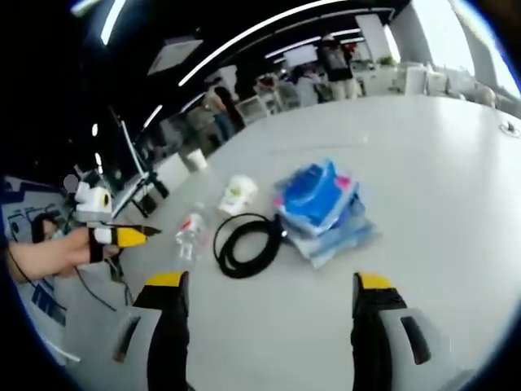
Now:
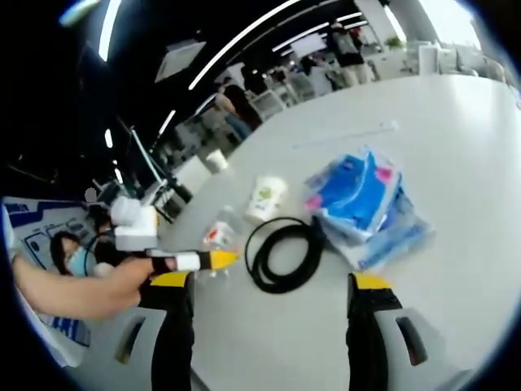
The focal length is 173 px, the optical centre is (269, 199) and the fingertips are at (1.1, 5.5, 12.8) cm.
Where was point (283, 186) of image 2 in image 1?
[254, 186]
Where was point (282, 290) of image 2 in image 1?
[243, 275]
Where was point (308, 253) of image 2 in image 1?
[268, 245]
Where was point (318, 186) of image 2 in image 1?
[283, 188]
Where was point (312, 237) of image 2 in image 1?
[272, 231]
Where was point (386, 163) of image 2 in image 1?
[346, 172]
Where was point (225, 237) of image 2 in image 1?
[198, 227]
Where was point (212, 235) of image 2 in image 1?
[186, 225]
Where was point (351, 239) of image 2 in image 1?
[305, 234]
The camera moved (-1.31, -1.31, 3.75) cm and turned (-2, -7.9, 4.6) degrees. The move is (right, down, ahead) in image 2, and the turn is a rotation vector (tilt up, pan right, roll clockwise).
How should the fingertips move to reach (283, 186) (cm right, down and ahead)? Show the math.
Match in image 1: (254, 186)
Lens distortion: small
Corrected for the turn = (254, 186) rotated by (2, 7.9, -4.6) degrees = (277, 180)
Shift in x = 277 - 283 = -6 px, too small to triangulate
Estimated depth ≈ 30.1 cm
Right of the camera = (x - centre x) × depth / focal length = (283 - 269) × 30.1 / 173 = 2.4 cm
Down from the camera = (y - centre y) × depth / focal length = (186 - 199) × 30.1 / 173 = -2.3 cm
Offset = (right, down, depth) - fingertips = (2.4, -2.3, 30.1) - (1.1, 5.5, 12.8) = (1.3, -7.8, 17.3) cm
Between the fingers? no
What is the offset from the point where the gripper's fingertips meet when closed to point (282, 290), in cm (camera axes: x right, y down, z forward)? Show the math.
Match in image 1: (243, 275)
Lens distortion: too large to triangulate
Estimated depth ≈ 19.7 cm
Right of the camera ≈ 1.7 cm
Down from the camera ≈ 11.6 cm
Offset = (right, down, depth) - fingertips = (1.7, 11.6, 19.7) - (1.1, 5.5, 12.8) = (0.6, 6.1, 6.9) cm
Between the fingers? no
